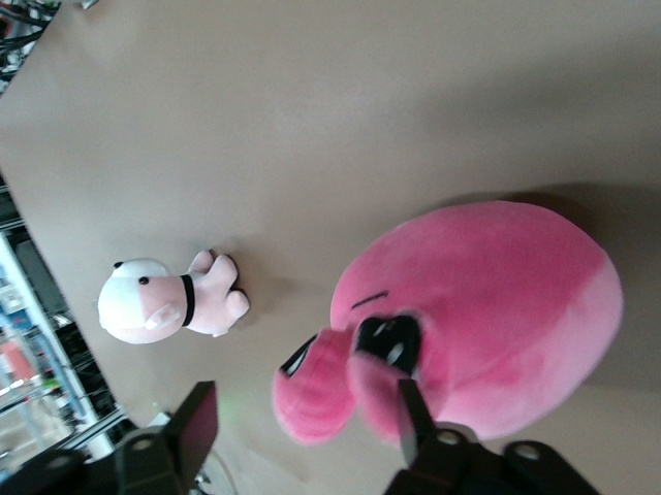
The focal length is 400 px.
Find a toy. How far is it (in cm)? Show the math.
Location: (148, 303)
Edge pixels: (98, 307), (237, 290)
Size in the image = √((237 − 98)² + (307 − 290)²) = 140 px
Physical size ≈ 17.7 cm
Depth = focal length × physical size / size in the image = 400 × 17.7 / 140 = 50.6 cm
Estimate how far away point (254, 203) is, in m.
0.490
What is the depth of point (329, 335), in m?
0.209
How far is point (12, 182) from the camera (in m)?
1.357
